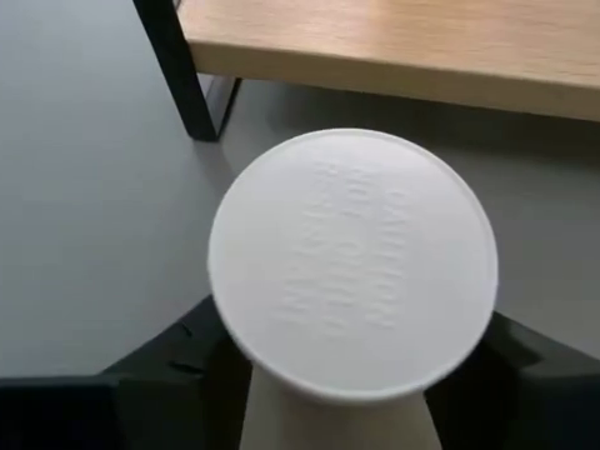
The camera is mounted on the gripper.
1. Checking: how far is the white bottle cap at x=354, y=261 from my camera right now? Give it in inches. Format: JSON
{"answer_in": 2.6}
2. Estimate depth: the spot at pixel x=391, y=176. Give it in inches. Format: JSON
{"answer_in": 2.8}
3. Which is nearer to us in this shot, the spot at pixel x=578, y=170 or the spot at pixel x=254, y=43? Format: JSON
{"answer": "spot at pixel x=254, y=43"}
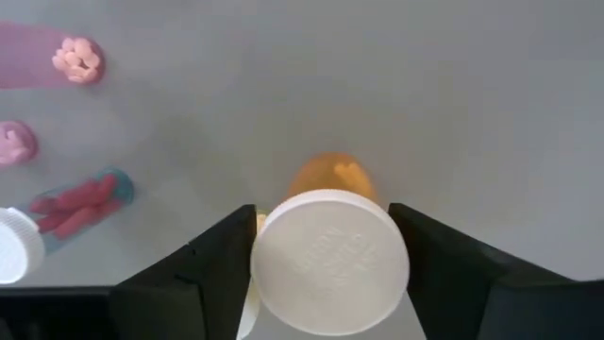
4. Checking: how far is the pink bottles at x=65, y=61 from my camera right now? Give it in inches. Format: JSON
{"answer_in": 5.5}
5. Estimate depth: the orange bottle at x=329, y=255. Give it in inches. Format: JSON
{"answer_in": 3.3}
6. Which is nearer to us in this shot, the spot at pixel x=447, y=269 or the spot at pixel x=419, y=141? Format: JSON
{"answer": "spot at pixel x=447, y=269"}
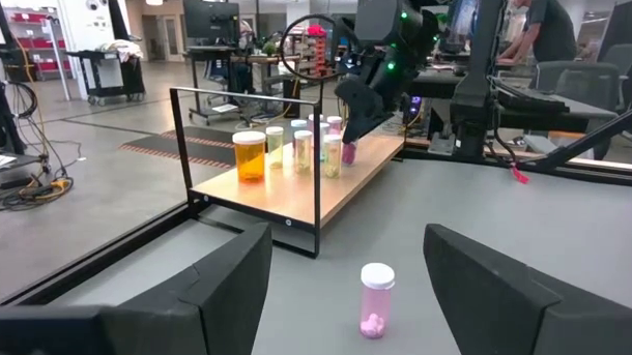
7. Checking: how far is the small pink bottle at x=348, y=152 from my camera right now? Give it in inches. Format: JSON
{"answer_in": 21.6}
8. Estimate depth: the spot at pixel x=7, y=193. Give it in inches. Format: JSON
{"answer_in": 81.5}
9. Which is nearer to us in this shot, the spot at pixel x=578, y=214 or the spot at pixel x=50, y=82? Format: JSON
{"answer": "spot at pixel x=578, y=214"}
